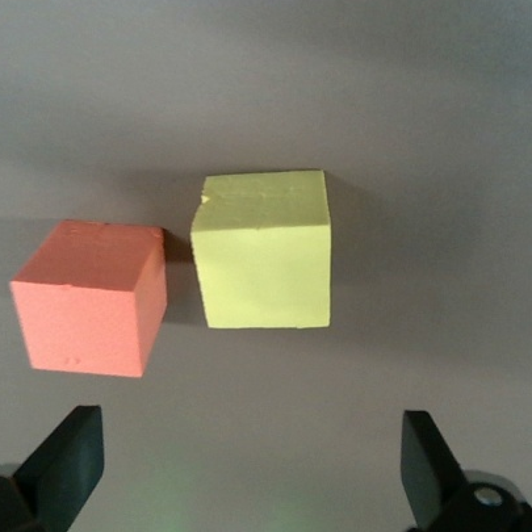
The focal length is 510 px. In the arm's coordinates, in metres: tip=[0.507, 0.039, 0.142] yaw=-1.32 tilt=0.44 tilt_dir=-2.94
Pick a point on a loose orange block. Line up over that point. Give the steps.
Loose orange block: pixel (91, 297)
Where the gripper would land: (266, 281)
Offset right in the picture: about -0.085 m
Offset up in the picture: about -0.009 m
Picture right, in the arm's axes = (cos(yaw), sin(yaw)) = (cos(-1.32), sin(-1.32)) = (0.248, -0.969)
Picture up, in the arm's axes = (-sin(yaw), cos(yaw)) = (0.969, 0.248)
Move = offset right * picture right + offset up * picture up = -0.085 * (0.248, -0.969) + (-0.009) * (0.969, 0.248) = (-0.030, 0.080) m
New position = tip + move = (0.507, 0.039) + (-0.030, 0.080) = (0.477, 0.119) m
Distance to move = sqrt((-0.030)^2 + 0.080^2) = 0.085 m
Lined up to begin with (within 0.02 m)? 0.085 >= 0.02, so no
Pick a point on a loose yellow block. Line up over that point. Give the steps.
Loose yellow block: pixel (262, 250)
Where the gripper would land: (266, 281)
Offset right in the picture: about -0.002 m
Offset up in the picture: about 0.017 m
Picture right, in the arm's axes = (cos(yaw), sin(yaw)) = (cos(-1.32), sin(-1.32)) = (0.248, -0.969)
Picture up, in the arm's axes = (-sin(yaw), cos(yaw)) = (0.969, 0.248)
Move = offset right * picture right + offset up * picture up = -0.002 * (0.248, -0.969) + 0.017 * (0.969, 0.248) = (0.016, 0.006) m
New position = tip + move = (0.507, 0.039) + (0.016, 0.006) = (0.523, 0.045) m
Distance to move = sqrt(0.016^2 + 0.006^2) = 0.017 m
Lined up to begin with (within 0.02 m)? 0.017 < 0.02, so yes
